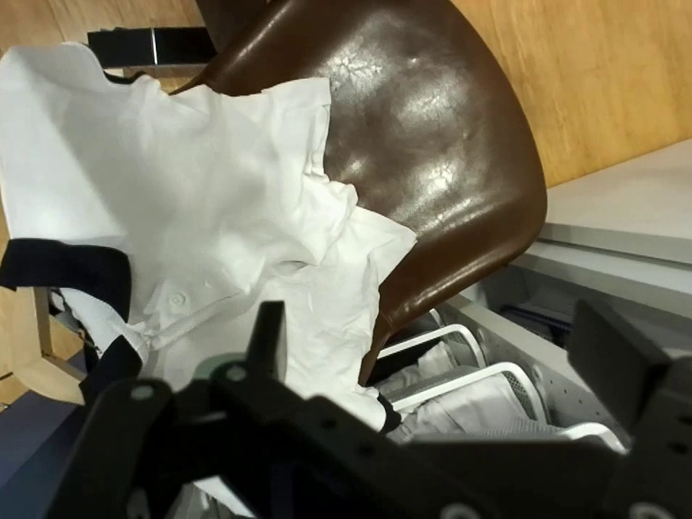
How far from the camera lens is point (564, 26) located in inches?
51.03

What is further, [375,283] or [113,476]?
[375,283]

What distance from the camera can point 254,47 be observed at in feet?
2.541

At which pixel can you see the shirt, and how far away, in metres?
(209, 181), 0.542 metres

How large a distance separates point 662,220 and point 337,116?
479 mm

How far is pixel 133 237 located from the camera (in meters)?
0.422

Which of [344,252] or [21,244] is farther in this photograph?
[344,252]

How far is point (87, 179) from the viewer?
16.05 inches

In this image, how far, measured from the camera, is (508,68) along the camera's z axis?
129.6cm

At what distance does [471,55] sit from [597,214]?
1.090 feet

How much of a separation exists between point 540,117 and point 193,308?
3.740 ft

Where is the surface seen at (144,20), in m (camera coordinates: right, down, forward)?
(-0.450, -0.534, 1.169)

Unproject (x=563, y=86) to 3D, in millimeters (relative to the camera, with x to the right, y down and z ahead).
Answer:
(531, -424, 1320)

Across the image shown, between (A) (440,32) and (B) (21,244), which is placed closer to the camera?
(B) (21,244)

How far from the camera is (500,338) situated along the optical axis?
787mm

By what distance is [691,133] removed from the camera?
1.376m

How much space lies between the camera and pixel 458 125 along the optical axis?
0.833 metres

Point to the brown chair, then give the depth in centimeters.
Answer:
[429,130], 82.9 centimeters

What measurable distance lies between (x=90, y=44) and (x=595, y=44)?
1.154 metres

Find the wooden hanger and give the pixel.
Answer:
[47,379]
